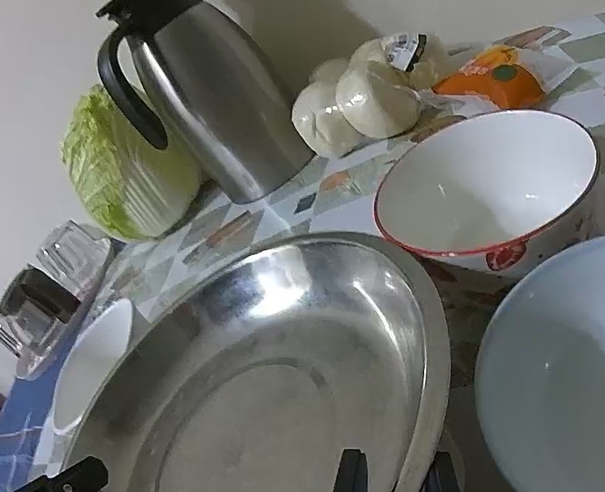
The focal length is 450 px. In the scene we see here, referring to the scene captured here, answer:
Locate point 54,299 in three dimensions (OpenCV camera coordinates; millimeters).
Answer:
(-356, 54, 563)

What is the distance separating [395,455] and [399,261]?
0.072 meters

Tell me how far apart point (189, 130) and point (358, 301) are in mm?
328

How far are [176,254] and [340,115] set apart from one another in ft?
0.812

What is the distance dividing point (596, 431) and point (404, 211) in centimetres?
14.4

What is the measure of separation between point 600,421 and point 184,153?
0.533 meters

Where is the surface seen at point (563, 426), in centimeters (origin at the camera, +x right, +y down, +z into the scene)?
(9.2, 6.2, 12.9)

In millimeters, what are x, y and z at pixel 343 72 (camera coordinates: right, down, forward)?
(35, -183, 443)

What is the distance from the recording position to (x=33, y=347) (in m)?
0.597

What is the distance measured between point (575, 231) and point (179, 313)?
217 mm

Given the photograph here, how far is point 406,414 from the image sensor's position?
147 mm

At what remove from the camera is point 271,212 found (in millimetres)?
433

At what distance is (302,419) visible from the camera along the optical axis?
18.1 centimetres

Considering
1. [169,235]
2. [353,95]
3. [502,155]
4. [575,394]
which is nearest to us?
[575,394]

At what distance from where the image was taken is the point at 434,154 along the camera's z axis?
245 mm

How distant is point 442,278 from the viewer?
7.39 inches

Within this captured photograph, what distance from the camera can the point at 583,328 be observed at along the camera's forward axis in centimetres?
14.6

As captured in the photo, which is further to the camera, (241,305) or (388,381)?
(241,305)

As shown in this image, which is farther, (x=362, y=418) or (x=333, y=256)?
(x=333, y=256)

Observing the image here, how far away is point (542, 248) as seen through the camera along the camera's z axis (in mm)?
156

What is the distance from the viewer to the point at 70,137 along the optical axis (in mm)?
485

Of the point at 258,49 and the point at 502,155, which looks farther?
the point at 258,49

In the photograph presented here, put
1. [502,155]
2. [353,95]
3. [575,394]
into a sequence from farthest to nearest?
[353,95], [502,155], [575,394]
